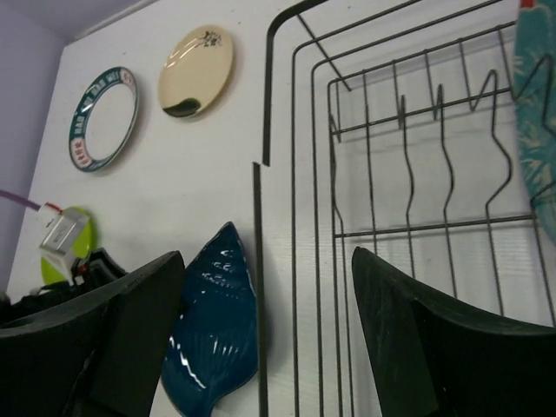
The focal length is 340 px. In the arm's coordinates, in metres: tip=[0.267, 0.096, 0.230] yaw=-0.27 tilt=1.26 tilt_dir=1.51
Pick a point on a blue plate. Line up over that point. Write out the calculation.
Blue plate: pixel (211, 360)
Where the gripper would land: (393, 291)
Offset right in the image ≈ -0.200 m
Offset up in the image ≈ -0.066 m
Image right, in the arm's axes = (cos(yaw), sin(yaw)) = (cos(-0.27), sin(-0.27)) = (0.964, -0.267)
Image up, in the arm's axes = (-sin(yaw), cos(yaw)) = (0.267, 0.964)
Move = offset right × image right + offset up × image up = -0.200 × (0.964, -0.267) + (-0.066) × (0.267, 0.964) = (-0.210, -0.010) m
New position = tip + move = (0.267, 0.096) + (-0.210, -0.010) = (0.057, 0.086) m
Length of the move = √((-0.210)² + (-0.010)²) = 0.210 m
Lined up before moving (within 0.02 m)? 0.210 ≥ 0.02, so no
